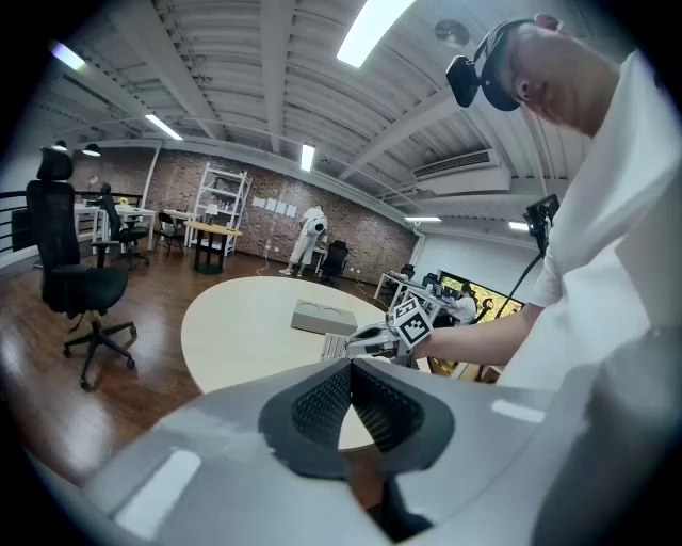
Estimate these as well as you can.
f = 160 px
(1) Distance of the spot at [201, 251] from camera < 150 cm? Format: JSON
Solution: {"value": false}
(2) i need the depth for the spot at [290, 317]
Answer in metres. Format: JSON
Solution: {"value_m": 0.615}
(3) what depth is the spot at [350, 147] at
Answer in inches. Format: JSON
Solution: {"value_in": 106.1}
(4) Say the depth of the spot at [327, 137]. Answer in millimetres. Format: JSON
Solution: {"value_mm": 2500}
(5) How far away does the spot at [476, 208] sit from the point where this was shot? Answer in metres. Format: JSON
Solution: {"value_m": 2.930}
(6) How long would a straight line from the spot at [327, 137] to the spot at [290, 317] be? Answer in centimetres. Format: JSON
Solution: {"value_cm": 338.1}
